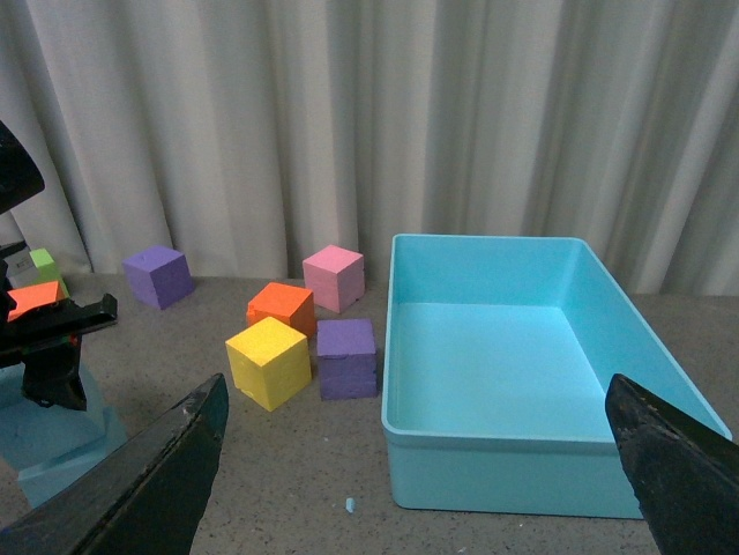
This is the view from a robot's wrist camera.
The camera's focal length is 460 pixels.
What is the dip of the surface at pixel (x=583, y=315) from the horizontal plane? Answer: roughly 87°
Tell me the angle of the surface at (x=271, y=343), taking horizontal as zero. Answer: roughly 1°
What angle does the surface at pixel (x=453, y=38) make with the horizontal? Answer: roughly 87°
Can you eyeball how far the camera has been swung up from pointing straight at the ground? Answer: roughly 62°
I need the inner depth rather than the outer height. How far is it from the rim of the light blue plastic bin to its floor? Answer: roughly 9.7 cm
